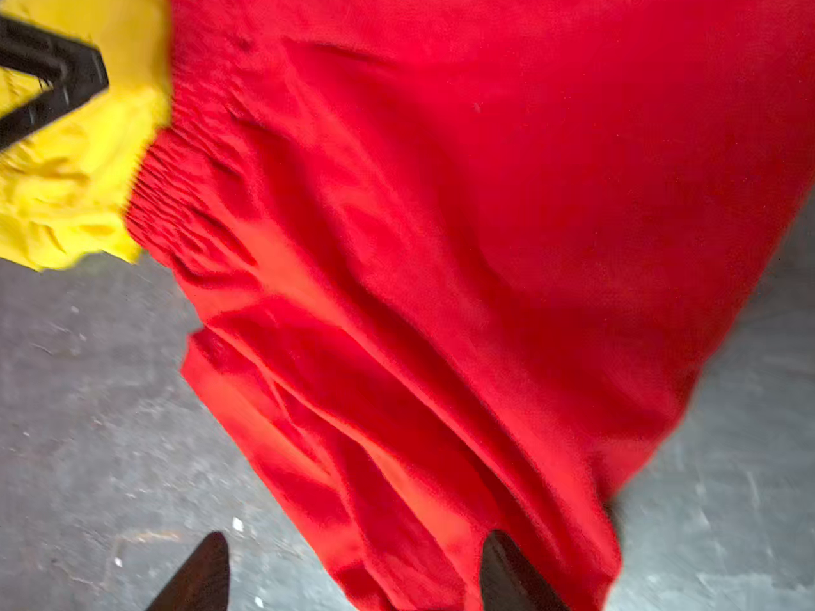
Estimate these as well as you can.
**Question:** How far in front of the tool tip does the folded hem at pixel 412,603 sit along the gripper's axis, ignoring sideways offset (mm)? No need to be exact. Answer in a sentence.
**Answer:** The along-axis distance from the fingertips to the folded hem at pixel 412,603 works out to 48 millimetres.

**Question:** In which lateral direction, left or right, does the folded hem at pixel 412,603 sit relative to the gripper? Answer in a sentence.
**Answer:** Compared with the jaws, the folded hem at pixel 412,603 is off to the right.

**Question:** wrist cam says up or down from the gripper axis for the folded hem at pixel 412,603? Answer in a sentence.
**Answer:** Aiming the end effector at the folded hem at pixel 412,603 requires, in the camera image, a move down.

